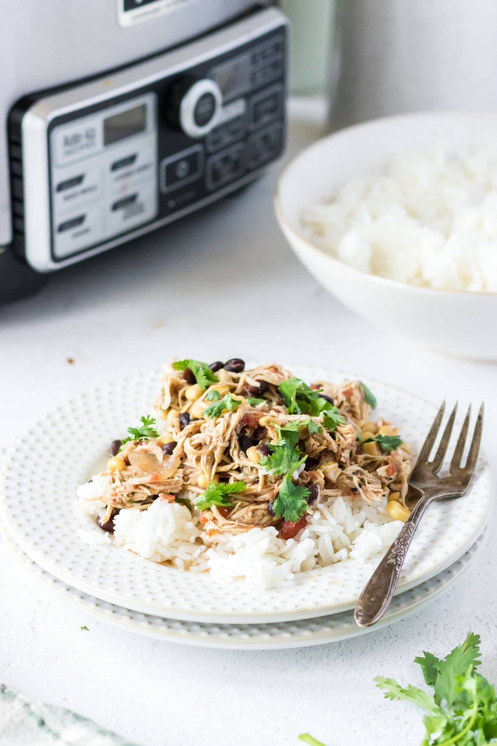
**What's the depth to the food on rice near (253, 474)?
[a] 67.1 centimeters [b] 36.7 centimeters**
[a] 67.1 centimeters

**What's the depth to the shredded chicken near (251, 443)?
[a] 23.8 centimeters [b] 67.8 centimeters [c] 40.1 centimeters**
[b] 67.8 centimeters

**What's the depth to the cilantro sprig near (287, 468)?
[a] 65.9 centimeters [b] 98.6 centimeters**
[a] 65.9 centimeters

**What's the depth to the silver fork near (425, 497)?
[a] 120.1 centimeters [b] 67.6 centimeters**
[b] 67.6 centimeters

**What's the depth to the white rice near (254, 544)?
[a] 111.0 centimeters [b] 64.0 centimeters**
[b] 64.0 centimeters

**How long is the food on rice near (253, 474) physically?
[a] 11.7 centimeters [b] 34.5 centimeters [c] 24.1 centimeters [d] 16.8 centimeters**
[d] 16.8 centimeters

